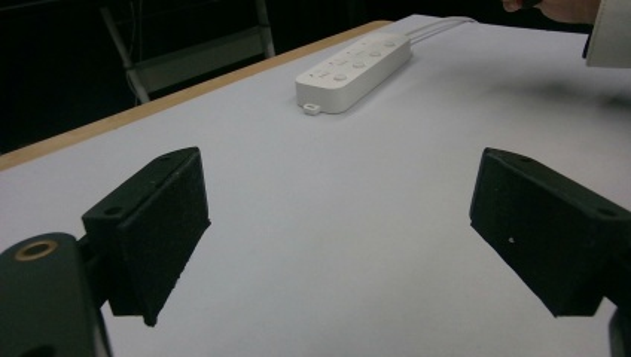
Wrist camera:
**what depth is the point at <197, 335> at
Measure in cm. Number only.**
18.4

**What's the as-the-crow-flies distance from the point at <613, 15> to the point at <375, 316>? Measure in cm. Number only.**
32.2

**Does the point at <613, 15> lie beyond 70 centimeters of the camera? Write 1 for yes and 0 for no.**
0

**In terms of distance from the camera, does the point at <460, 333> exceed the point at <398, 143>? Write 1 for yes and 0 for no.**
0

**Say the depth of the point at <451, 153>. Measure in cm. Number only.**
29.5

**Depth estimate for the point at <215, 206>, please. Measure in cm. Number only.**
27.0

